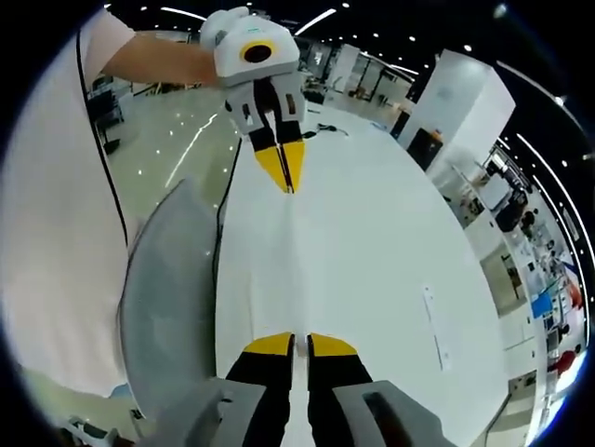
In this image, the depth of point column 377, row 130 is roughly 1.41 metres.
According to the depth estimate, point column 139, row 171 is 1.75 metres from the camera.
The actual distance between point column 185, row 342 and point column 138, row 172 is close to 2.53 metres.
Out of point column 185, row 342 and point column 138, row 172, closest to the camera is point column 185, row 342.
